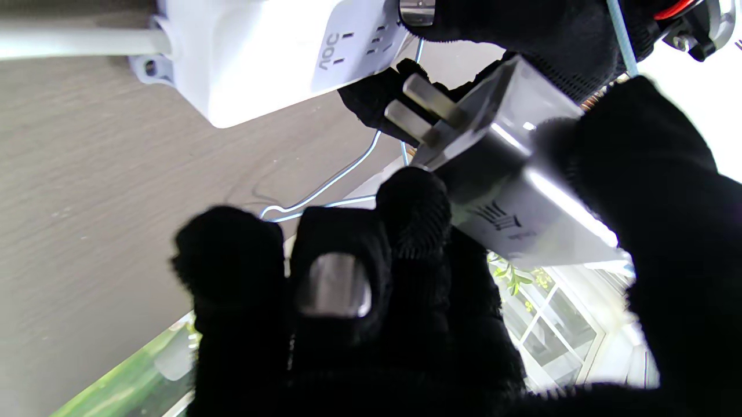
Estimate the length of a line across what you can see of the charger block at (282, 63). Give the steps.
Actual span ≈ 12.0 cm
Edges: (131, 63), (390, 63)
Apparent span = 390 - 131 = 259 px
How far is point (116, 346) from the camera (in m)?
0.31
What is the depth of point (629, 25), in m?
0.15
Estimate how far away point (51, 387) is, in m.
0.27
